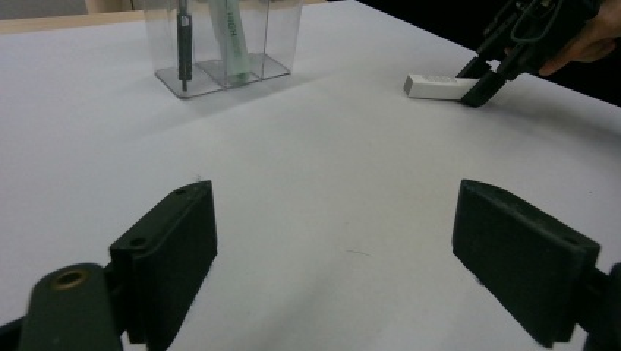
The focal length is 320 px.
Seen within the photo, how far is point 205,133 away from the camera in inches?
9.57

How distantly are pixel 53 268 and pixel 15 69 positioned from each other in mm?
214

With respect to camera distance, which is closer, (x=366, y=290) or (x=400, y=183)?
(x=366, y=290)

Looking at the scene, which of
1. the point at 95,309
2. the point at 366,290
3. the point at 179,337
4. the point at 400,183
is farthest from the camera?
the point at 400,183

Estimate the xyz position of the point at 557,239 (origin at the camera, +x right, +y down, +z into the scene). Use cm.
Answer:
(5.2, 1.3, 6.6)

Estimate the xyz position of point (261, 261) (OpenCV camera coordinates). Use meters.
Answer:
(-0.026, 0.046, 0.172)

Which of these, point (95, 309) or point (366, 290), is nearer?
point (95, 309)

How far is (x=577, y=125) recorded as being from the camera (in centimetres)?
37.3

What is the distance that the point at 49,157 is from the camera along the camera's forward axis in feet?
0.652

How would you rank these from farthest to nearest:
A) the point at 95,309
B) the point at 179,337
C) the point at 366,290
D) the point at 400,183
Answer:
the point at 400,183
the point at 366,290
the point at 179,337
the point at 95,309

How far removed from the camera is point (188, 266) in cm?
7.8

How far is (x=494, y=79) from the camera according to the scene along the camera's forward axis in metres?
0.328

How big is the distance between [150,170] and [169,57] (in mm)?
107

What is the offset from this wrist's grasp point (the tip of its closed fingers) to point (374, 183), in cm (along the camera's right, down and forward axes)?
(3.7, -0.2, 12.2)

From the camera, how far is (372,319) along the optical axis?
0.520 ft

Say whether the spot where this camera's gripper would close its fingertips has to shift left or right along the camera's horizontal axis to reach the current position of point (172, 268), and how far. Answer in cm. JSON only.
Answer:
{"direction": "left", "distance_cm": 4.0}

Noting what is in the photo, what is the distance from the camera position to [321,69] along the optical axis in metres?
0.365

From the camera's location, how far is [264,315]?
15.1 cm

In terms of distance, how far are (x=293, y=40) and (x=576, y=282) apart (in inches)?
11.94

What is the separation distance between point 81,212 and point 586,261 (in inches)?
8.35

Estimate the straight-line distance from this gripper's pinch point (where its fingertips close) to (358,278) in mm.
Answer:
79

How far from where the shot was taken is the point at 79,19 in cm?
40.1

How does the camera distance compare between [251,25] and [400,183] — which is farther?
[251,25]

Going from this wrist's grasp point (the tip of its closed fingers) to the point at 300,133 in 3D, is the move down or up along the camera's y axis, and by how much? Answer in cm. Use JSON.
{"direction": "up", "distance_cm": 4.2}

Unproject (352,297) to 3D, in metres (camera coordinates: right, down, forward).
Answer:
(0.022, 0.063, 0.165)

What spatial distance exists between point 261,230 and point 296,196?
1.43 inches

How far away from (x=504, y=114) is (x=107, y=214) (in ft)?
1.287
